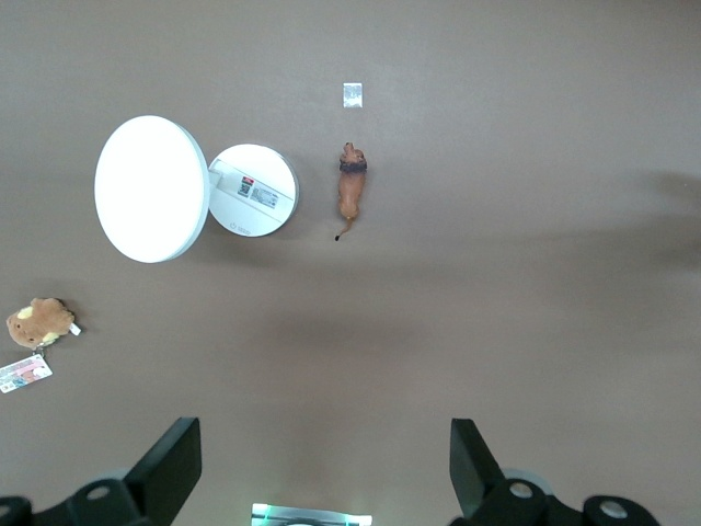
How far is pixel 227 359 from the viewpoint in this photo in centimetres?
62.9

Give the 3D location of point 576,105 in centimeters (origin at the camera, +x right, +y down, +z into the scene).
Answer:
(29.1, -21.1, 54.9)

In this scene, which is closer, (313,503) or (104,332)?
(104,332)

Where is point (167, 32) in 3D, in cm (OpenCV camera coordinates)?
(-23.5, -29.6, 52.9)

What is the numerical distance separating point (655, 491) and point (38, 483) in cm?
98.9

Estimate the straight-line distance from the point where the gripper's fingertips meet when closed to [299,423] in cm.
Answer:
52.5

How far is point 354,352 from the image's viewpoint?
0.626 meters

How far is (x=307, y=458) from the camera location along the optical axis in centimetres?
66.6

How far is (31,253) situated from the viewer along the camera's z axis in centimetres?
59.2

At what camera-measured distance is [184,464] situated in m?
0.135

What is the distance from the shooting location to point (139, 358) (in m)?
0.629

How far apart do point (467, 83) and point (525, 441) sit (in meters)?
0.534

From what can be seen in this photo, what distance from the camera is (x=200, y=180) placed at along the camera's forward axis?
317 millimetres

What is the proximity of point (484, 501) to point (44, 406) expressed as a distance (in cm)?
75.7

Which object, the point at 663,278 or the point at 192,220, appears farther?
the point at 663,278

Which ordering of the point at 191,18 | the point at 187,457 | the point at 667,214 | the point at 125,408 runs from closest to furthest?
the point at 187,457 → the point at 191,18 → the point at 667,214 → the point at 125,408

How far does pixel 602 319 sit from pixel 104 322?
727mm

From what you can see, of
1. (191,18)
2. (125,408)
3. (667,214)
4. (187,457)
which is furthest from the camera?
(125,408)

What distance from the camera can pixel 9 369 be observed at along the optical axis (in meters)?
0.623

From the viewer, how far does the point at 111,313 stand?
2.010ft

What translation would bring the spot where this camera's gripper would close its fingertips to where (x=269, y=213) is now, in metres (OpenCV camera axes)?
(-0.099, -0.134, 0.391)

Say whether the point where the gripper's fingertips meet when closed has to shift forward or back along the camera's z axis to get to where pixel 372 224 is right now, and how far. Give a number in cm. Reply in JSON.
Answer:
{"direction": "forward", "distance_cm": 42.0}

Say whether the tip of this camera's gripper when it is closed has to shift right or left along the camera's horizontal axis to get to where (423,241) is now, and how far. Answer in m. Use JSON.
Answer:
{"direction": "right", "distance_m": 0.106}

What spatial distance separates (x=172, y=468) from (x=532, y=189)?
22.11 inches

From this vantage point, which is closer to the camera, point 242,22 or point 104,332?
point 242,22

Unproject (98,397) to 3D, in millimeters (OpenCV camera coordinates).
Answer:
(-391, 198, 643)

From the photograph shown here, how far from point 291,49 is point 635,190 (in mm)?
494
